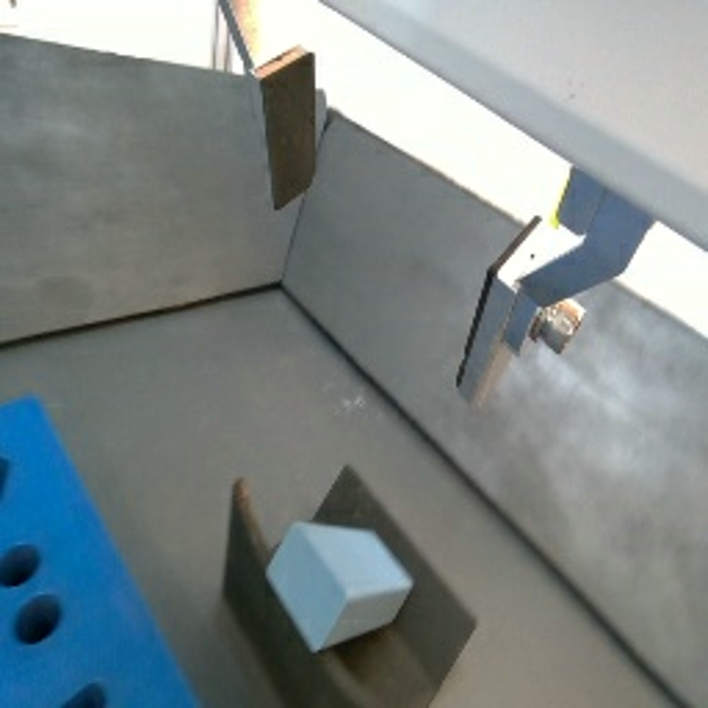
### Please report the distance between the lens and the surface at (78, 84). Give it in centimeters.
around 41.7 cm

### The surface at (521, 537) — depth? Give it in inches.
around 14.7 in

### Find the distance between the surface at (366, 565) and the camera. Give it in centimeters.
around 24.4 cm

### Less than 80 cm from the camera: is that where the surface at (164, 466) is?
yep

